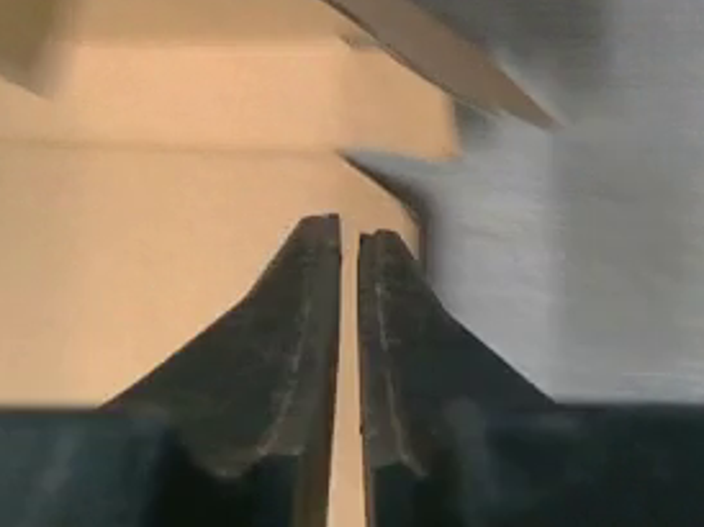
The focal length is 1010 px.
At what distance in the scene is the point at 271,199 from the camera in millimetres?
266

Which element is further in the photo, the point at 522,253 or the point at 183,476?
the point at 522,253

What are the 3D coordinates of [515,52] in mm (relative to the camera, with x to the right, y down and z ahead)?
(38, -49, 229)

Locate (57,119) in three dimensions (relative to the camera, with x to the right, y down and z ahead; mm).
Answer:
(-87, -43, 297)

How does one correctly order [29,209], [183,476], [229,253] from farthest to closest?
[29,209] > [229,253] > [183,476]

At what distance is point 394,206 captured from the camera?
0.249m

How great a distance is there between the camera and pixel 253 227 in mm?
270

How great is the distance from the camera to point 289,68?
0.843ft

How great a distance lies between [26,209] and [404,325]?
23.1 centimetres

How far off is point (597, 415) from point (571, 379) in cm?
20.3

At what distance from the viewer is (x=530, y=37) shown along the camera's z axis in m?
0.227

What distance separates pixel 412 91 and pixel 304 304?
0.142 meters

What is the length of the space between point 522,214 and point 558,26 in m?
0.044

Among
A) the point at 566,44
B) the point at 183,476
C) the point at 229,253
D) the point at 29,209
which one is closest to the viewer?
the point at 183,476

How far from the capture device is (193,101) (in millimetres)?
273

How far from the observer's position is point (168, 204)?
282 mm

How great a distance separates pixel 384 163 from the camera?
249 millimetres

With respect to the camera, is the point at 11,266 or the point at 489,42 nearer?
the point at 489,42

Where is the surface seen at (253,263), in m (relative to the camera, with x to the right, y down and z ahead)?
(-0.026, -0.001, 0.271)

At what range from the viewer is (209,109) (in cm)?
27.1

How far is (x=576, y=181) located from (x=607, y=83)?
23 millimetres

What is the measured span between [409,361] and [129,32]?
19.4 cm

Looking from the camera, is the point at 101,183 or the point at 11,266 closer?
the point at 101,183
